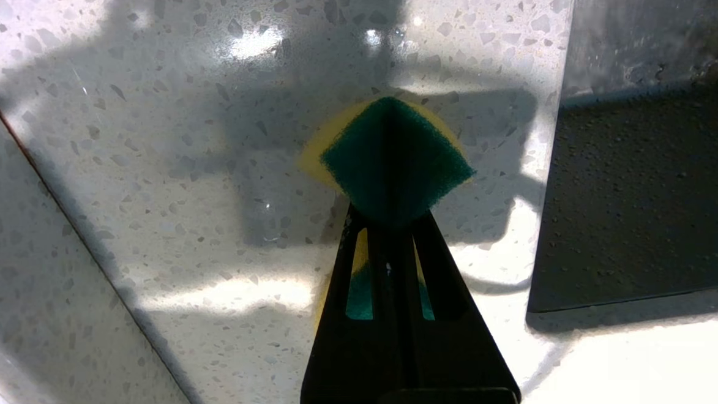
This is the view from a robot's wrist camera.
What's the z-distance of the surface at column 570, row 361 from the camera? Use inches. Its depth is about 7.2 in.
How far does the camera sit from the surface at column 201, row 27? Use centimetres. Depth: 9.9 cm.
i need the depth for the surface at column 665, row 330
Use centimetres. Estimated at 17.6 cm.
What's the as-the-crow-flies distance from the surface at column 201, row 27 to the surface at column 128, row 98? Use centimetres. Somewhere around 2.9 cm.
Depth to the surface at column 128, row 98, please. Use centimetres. It's 10.7 cm away.
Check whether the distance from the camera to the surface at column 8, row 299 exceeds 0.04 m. Yes.
